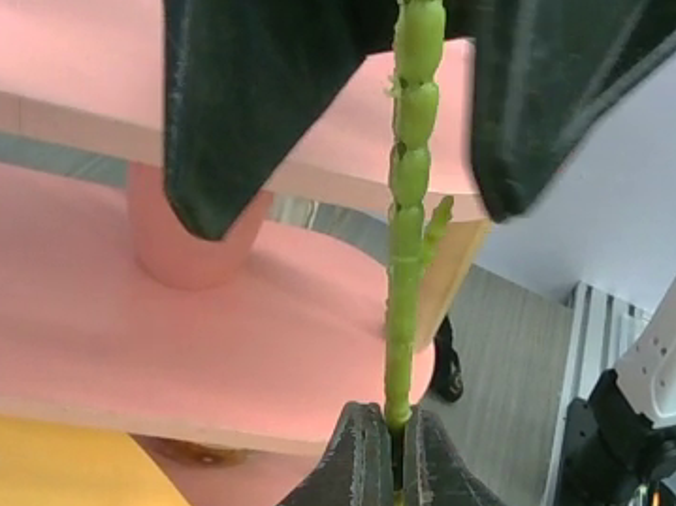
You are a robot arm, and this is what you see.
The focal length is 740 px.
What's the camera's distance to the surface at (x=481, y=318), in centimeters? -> Approx. 81.1 cm
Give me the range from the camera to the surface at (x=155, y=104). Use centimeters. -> Approx. 28.1 cm
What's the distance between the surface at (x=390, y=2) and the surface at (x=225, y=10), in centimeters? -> Approx. 4.9 cm
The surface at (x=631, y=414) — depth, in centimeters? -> Approx. 56.5 cm
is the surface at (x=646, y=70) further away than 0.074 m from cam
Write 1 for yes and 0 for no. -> 1
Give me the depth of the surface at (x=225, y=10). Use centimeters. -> Approx. 14.7 cm
